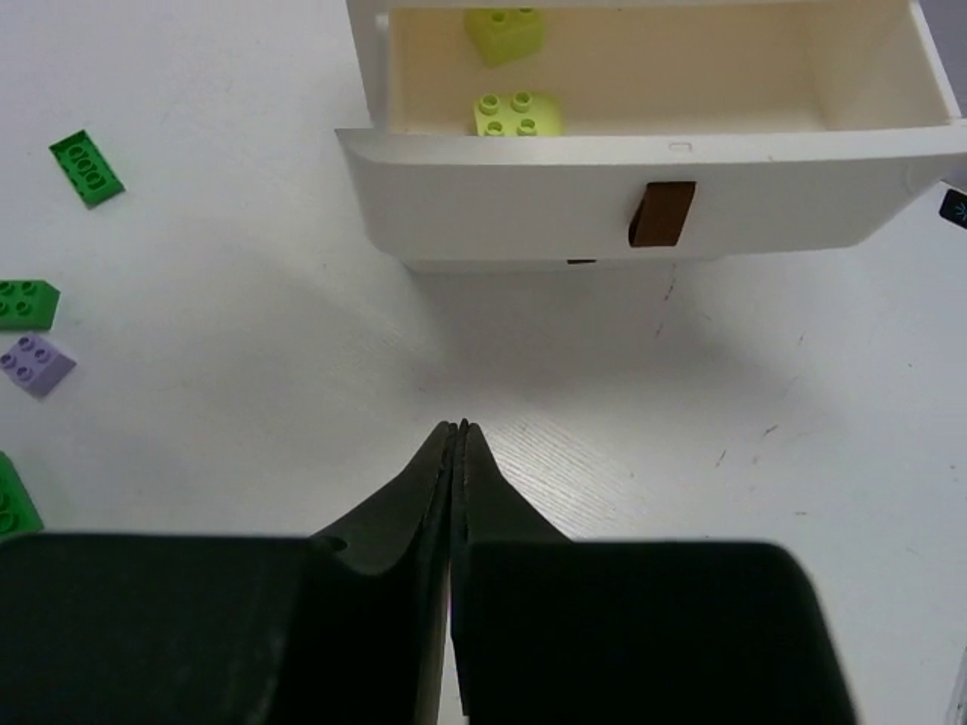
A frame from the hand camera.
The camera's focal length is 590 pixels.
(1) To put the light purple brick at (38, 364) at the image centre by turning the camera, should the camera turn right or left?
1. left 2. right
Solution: 1.
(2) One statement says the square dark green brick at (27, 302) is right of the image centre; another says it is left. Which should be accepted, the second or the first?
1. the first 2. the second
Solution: 2.
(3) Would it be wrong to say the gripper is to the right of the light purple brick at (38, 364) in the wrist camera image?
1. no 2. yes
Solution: 1.
